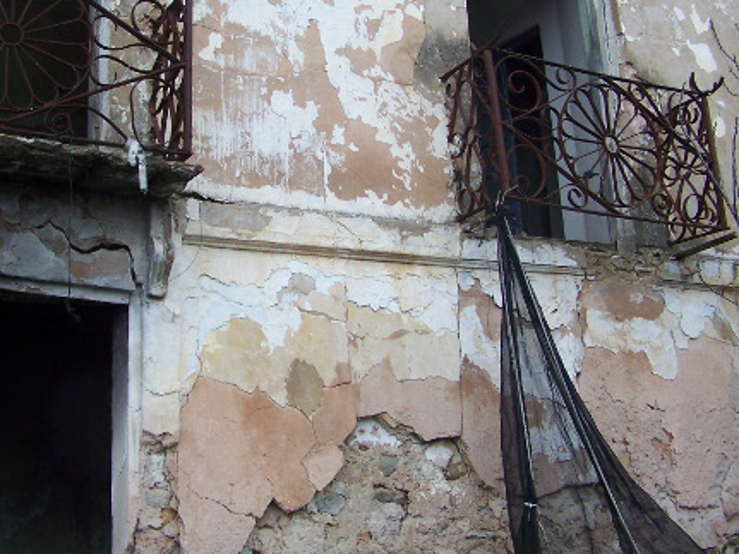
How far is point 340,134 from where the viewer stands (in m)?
5.79

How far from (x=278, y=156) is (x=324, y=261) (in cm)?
57

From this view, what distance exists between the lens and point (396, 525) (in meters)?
5.43

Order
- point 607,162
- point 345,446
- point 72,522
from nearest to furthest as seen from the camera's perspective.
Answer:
point 345,446, point 607,162, point 72,522

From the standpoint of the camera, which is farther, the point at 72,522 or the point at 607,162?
the point at 72,522

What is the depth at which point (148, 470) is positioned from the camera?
192 inches

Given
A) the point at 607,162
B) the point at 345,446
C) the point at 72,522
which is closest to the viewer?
the point at 345,446

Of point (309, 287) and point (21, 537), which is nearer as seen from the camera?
point (309, 287)

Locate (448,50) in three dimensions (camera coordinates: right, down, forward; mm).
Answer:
(436, -1258, 6264)

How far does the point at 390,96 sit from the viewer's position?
6.00 metres

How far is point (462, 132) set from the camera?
616cm

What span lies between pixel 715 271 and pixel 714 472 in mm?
1176

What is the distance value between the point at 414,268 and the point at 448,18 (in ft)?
4.93

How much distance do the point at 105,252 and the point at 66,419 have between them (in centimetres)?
287

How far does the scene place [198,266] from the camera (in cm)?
524

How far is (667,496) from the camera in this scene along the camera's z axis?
6.25 metres

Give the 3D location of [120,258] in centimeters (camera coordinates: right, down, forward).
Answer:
(-113, -8, 505)

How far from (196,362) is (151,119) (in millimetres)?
1142

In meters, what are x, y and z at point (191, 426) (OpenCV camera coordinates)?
(-0.80, 0.67, 5.03)

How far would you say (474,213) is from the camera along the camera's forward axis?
19.4 ft

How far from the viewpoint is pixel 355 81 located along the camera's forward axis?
5908mm

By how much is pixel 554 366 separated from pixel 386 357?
0.82 metres

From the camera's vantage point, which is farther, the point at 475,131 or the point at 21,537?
the point at 21,537
